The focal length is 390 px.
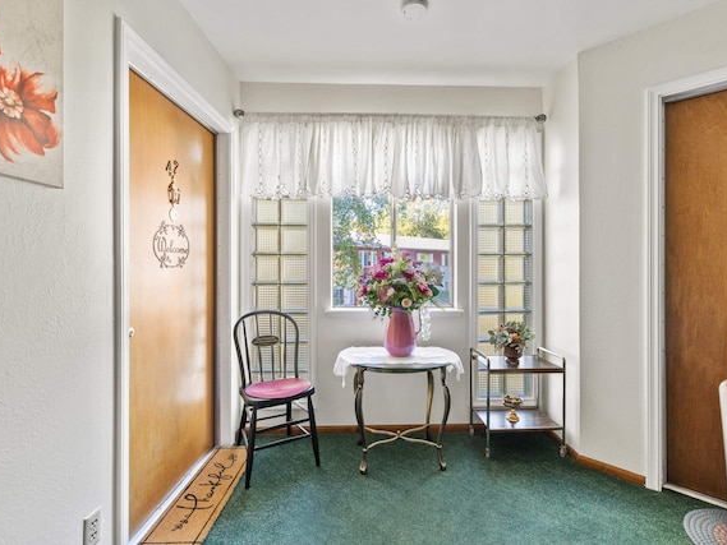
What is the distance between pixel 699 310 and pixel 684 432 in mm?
678

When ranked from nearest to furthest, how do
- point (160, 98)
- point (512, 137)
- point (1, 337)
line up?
point (1, 337) → point (160, 98) → point (512, 137)

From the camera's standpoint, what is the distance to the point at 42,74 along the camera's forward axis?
45.6 inches

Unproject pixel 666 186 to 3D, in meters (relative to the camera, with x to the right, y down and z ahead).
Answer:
(1.67, -0.47, 2.13)

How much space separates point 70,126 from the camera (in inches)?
50.8

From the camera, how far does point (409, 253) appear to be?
2.90 m

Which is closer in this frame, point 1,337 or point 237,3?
point 1,337

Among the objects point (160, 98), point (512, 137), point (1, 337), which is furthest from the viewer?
point (512, 137)

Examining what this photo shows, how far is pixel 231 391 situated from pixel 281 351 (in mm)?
431

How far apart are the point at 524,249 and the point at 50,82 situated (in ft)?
9.17

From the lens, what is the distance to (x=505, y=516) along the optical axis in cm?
195

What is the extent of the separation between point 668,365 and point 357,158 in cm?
228

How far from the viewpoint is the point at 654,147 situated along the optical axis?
2.11 metres

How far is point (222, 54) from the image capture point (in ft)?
8.13

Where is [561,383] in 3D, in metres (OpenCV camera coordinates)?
(1.35, 0.76, 2.64)

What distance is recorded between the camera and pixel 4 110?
104cm

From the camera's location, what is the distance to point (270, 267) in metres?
2.89

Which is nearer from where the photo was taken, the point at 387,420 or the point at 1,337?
the point at 1,337

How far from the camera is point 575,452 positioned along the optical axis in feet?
8.06

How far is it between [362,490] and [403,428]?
0.76 m

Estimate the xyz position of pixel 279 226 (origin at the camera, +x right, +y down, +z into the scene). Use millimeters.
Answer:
(-619, -338, 2895)

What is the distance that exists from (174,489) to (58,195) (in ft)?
5.49

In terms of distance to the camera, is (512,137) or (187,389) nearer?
(187,389)
